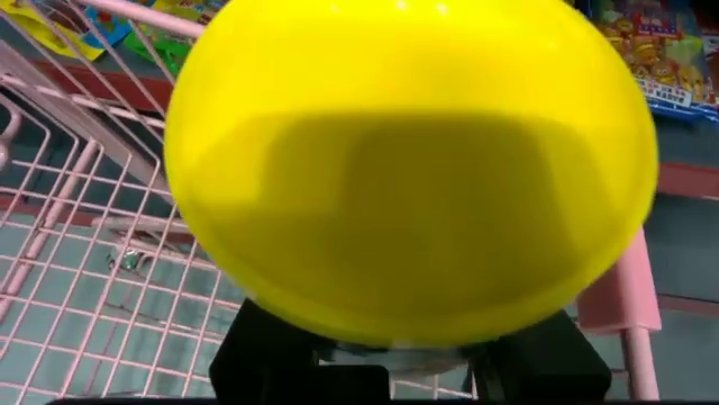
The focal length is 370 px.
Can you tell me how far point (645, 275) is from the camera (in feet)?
0.442

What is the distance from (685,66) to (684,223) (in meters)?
0.625

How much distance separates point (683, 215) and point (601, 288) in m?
1.034

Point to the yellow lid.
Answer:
(410,169)

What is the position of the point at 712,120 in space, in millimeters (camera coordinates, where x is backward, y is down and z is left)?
(-433, -110, -421)

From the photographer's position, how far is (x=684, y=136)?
43.8cm

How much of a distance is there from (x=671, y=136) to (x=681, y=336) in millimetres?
670

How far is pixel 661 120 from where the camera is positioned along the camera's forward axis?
1.452 ft

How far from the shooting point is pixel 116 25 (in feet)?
1.397

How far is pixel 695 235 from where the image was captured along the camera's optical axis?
881 millimetres

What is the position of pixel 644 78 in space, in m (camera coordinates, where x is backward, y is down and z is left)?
(-0.431, -0.161, -0.339)

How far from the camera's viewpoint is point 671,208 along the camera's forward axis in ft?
2.950

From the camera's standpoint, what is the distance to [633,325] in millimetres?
129

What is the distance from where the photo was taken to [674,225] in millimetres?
883

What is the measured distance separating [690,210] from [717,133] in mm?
607
